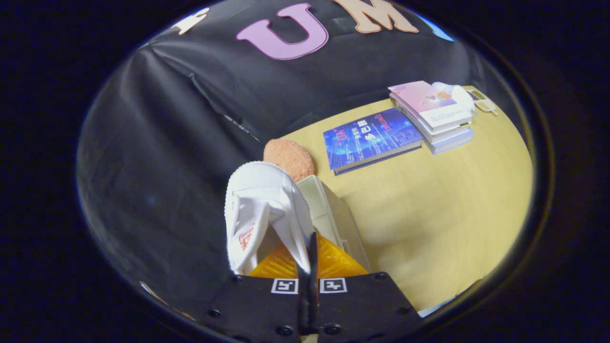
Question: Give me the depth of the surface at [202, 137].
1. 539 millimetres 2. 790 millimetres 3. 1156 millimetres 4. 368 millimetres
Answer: 1

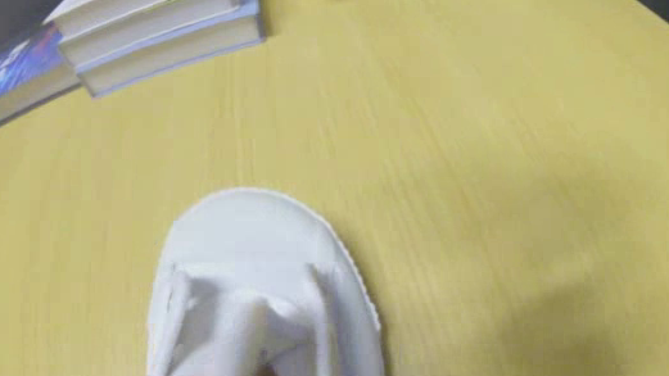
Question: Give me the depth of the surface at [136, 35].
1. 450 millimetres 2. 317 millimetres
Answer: 2

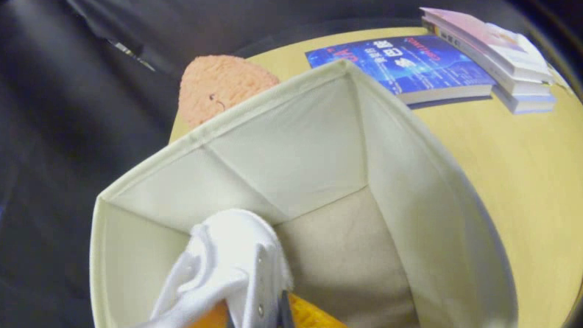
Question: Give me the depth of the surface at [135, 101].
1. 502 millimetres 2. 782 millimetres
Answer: 1

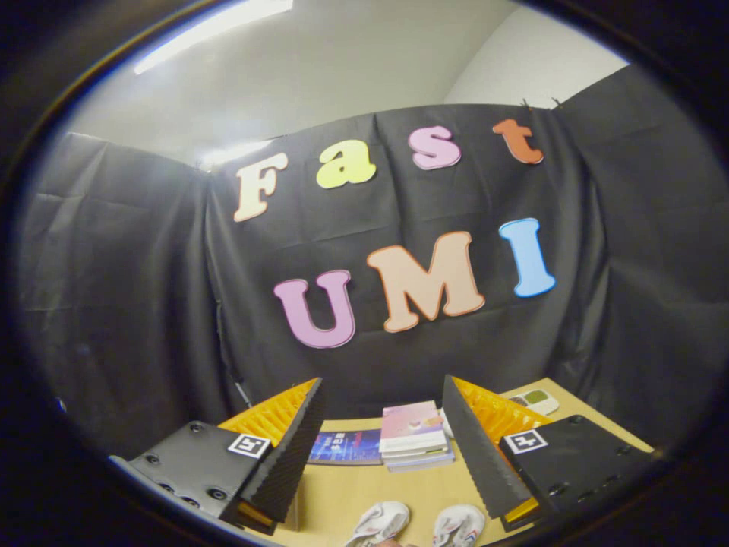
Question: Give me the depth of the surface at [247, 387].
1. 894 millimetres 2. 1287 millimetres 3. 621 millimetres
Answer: 1

